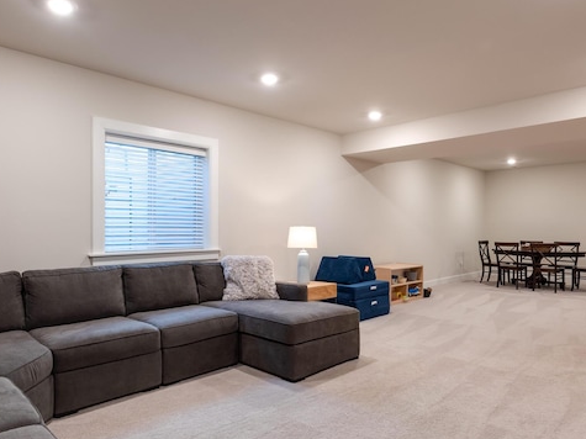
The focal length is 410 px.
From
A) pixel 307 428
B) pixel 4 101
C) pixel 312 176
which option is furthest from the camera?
pixel 312 176

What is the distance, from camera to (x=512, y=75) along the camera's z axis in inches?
149

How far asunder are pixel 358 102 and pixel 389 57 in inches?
46.5

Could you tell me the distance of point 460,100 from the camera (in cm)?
450

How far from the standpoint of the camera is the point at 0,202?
9.87 ft

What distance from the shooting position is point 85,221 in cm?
346

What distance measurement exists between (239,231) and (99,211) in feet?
5.23

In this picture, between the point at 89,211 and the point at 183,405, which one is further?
the point at 89,211

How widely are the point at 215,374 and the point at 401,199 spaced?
5085 mm

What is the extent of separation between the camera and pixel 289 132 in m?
5.31

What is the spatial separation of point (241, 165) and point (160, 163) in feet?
3.16

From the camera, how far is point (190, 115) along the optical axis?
4.25 m

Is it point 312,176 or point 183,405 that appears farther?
point 312,176

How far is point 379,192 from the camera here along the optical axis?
6819 millimetres

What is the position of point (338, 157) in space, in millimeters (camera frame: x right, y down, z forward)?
(669, -922, 6065)

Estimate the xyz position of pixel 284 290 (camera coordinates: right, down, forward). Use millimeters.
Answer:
(-89, 699, 3979)

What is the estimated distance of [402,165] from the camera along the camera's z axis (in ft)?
24.1

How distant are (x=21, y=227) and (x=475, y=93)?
4.38 meters

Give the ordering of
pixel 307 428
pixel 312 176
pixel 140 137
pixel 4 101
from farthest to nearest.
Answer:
pixel 312 176 → pixel 140 137 → pixel 4 101 → pixel 307 428

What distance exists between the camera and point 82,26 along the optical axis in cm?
278

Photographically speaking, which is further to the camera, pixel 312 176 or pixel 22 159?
pixel 312 176

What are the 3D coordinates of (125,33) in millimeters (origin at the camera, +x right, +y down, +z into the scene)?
(-1212, -1337, 2900)

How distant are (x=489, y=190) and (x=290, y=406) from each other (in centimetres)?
914
